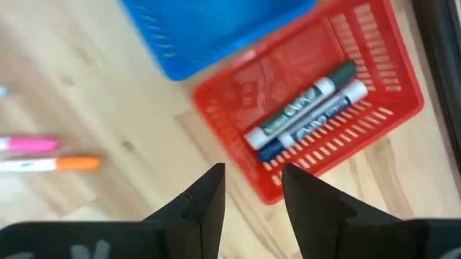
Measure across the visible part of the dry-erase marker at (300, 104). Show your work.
Actual size ≈ 12.0 cm
Opposite edges: (249, 144), (354, 65)
Apparent size = √((354 - 249)² + (144 - 65)²) = 131 px
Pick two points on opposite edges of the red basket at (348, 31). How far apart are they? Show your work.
Actual size ≈ 15.2 cm
Opposite edges: (225, 149), (401, 38)
Apparent size = √((401 - 225)² + (149 - 38)²) = 208 px
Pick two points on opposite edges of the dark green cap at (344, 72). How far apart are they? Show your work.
Actual size ≈ 2.6 cm
Opposite edges: (333, 82), (355, 64)
Apparent size = √((355 - 333)² + (82 - 64)²) = 28 px
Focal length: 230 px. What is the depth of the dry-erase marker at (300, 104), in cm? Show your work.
Depth = focal length × actual size / apparent size = 230 × 12.0 / 131 = 21.1 cm
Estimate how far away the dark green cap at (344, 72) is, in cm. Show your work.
Depth = focal length × actual size / apparent size = 230 × 2.6 / 28 = 21.4 cm
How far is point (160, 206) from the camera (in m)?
0.244
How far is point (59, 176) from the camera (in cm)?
22.3
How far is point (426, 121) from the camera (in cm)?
25.5
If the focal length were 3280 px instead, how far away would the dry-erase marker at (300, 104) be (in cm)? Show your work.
Depth = focal length × actual size / apparent size = 3280 × 12.0 / 131 = 300.5 cm
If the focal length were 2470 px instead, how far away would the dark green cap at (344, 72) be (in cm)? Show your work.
Depth = focal length × actual size / apparent size = 2470 × 2.6 / 28 = 229.4 cm
